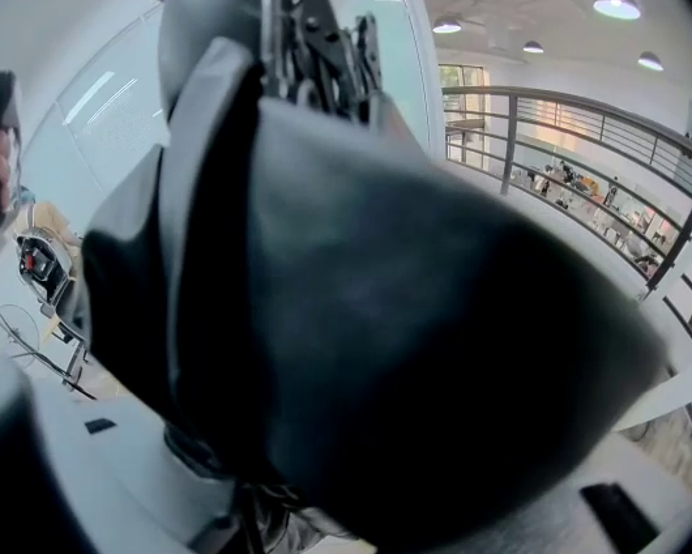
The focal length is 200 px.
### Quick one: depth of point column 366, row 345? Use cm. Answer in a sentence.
Looking through the camera, point column 366, row 345 is about 6.9cm away.

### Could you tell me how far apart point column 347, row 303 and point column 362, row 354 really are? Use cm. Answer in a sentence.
A straight line from point column 347, row 303 to point column 362, row 354 would be 2.0cm long.

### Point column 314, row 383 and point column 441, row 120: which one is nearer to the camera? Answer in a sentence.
Between point column 314, row 383 and point column 441, row 120, the one closer to the camera is point column 314, row 383.

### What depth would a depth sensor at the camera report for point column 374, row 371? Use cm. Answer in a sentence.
The distance from the camera to point column 374, row 371 is 7.0cm.

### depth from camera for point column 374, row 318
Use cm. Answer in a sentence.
In camera coordinates, point column 374, row 318 has a depth of 6.7cm.

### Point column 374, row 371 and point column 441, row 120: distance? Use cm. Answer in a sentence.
Taking depth into account, point column 374, row 371 and point column 441, row 120 are 226.2cm apart.

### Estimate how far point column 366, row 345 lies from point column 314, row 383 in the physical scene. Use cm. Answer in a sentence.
Measured in 3D, the distance from point column 314, row 383 to point column 366, row 345 is 2.9cm.

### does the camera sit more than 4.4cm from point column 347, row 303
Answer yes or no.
yes

